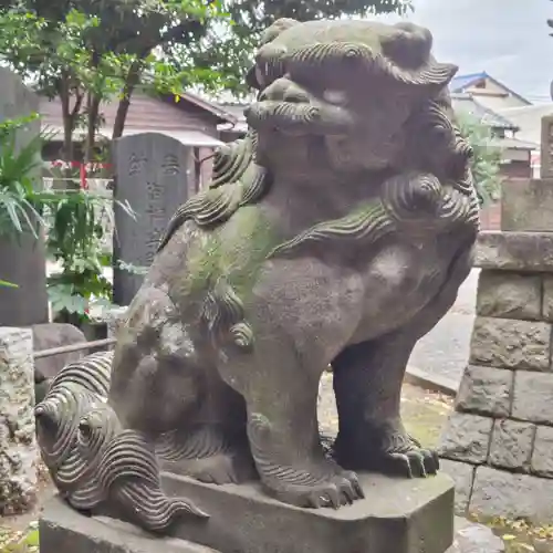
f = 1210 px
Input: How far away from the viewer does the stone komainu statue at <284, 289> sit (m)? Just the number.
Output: 2.054
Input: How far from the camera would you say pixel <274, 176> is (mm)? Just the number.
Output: 2103
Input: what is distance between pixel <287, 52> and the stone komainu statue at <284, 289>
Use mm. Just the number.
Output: 398
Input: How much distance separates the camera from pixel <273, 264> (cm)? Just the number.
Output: 207.3
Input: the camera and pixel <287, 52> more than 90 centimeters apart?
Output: yes
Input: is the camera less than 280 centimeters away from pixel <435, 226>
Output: yes
